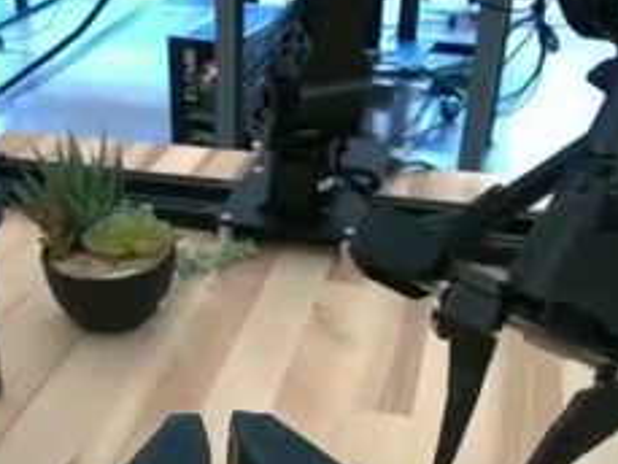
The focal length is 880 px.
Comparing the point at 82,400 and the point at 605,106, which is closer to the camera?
the point at 605,106

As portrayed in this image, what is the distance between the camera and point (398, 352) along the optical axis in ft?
2.132

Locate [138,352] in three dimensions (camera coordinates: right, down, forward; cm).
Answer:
(-12.5, 8.8, 62.9)

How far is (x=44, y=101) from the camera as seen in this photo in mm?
3460

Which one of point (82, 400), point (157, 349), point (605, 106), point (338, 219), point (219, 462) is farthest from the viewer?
point (338, 219)

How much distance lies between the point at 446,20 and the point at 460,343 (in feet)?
10.994

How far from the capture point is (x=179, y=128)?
266.9 cm

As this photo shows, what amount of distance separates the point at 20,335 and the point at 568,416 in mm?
412

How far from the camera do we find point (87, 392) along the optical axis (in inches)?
22.91

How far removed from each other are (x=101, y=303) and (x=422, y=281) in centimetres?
30.1

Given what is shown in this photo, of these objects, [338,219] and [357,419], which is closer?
[357,419]

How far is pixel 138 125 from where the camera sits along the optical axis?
3211mm

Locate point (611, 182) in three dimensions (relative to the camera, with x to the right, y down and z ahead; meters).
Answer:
(0.118, -0.019, 0.383)

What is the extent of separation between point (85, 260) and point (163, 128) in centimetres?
261.5

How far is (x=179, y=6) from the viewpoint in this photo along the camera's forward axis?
179.69 inches

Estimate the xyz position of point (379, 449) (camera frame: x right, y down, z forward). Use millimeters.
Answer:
(42, 135, 552)

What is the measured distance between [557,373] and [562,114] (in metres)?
2.357

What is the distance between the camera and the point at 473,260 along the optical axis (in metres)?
0.772

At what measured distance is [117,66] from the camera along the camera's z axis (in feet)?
12.662

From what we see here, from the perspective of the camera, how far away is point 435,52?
3.346 meters

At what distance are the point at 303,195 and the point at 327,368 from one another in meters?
0.195

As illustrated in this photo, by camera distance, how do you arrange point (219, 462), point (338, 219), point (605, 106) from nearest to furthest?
point (605, 106)
point (219, 462)
point (338, 219)

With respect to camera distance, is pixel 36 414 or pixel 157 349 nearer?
pixel 36 414
